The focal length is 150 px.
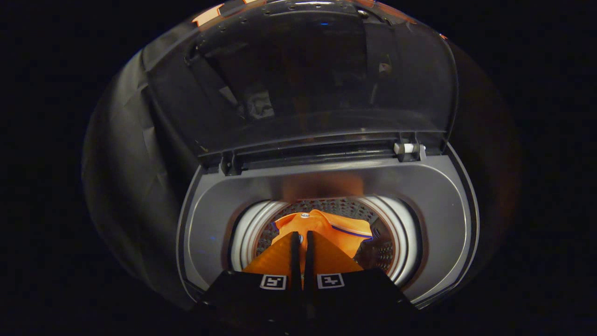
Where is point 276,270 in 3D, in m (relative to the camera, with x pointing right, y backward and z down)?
(-0.018, -0.078, 0.078)

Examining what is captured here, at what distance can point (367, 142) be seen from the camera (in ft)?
0.556

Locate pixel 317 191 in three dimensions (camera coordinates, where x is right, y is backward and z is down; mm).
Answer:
(20, -201, 32)

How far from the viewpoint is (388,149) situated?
167 millimetres

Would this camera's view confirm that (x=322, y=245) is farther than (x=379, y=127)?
No

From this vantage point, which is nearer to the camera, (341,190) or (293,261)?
(293,261)

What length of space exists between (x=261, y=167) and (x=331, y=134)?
0.339 feet

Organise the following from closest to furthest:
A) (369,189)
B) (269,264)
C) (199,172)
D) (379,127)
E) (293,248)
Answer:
(269,264), (293,248), (379,127), (369,189), (199,172)

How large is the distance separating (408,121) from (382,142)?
0.050 m

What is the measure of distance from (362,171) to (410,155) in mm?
69

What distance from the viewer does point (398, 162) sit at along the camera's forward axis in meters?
0.151

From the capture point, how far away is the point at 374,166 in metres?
0.156

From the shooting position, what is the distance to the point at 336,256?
0.097 meters

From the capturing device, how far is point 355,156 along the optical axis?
0.569ft

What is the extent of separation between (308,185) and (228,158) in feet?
0.426

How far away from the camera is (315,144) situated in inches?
7.27

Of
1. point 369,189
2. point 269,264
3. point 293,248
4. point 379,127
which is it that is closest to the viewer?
point 269,264

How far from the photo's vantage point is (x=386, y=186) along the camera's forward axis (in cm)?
18.2

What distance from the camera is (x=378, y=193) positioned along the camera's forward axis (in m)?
0.197

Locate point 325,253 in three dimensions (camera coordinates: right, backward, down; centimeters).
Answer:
(1.8, -10.2, 7.7)

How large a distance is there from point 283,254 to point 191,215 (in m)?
0.158

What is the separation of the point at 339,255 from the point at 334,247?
0.014 meters

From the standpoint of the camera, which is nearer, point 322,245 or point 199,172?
point 322,245
